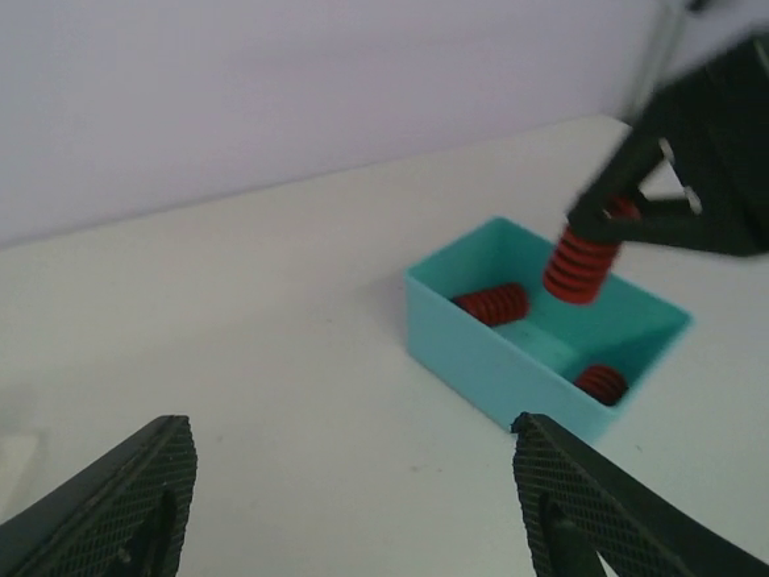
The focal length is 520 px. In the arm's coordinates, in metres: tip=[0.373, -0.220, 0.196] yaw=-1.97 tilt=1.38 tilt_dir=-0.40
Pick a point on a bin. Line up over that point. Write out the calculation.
Bin: at (506, 366)
Going straight down, the gripper lands: below the picture
Offset right in the picture: about 0.090 m
Offset up in the picture: about 0.137 m
Picture right, in the arm's axes = (cos(yaw), sin(yaw)) = (cos(-1.97), sin(-1.97)) = (-0.389, -0.921)
Picture up, in the arm's axes = (-sin(yaw), cos(yaw)) = (0.921, -0.389)
Move = offset right * picture right + offset up * picture up = 0.090 * (-0.389, -0.921) + 0.137 * (0.921, -0.389) = (0.091, -0.136) m
Goal = tip + move = (0.373, -0.220) + (0.091, -0.136) = (0.464, -0.356) m
Length of the move = sqrt(0.091^2 + (-0.136)^2) = 0.164 m
Lined up already (within 0.02 m)? 0.164 >= 0.02, so no
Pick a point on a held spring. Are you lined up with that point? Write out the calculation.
Held spring: at (581, 265)
Going straight down, the gripper lands: below the picture
Offset right in the picture: about 0.113 m
Offset up in the picture: about 0.141 m
Picture right, in the arm's axes = (cos(yaw), sin(yaw)) = (cos(-1.97), sin(-1.97)) = (-0.389, -0.921)
Picture up, in the arm's axes = (-sin(yaw), cos(yaw)) = (0.921, -0.389)
Move = offset right * picture right + offset up * picture up = 0.113 * (-0.389, -0.921) + 0.141 * (0.921, -0.389) = (0.086, -0.159) m
Goal = tip + move = (0.373, -0.220) + (0.086, -0.159) = (0.459, -0.379) m
Length of the move = sqrt(0.086^2 + (-0.159)^2) = 0.181 m
Lined up (within 0.02 m)? 0.181 >= 0.02, so no
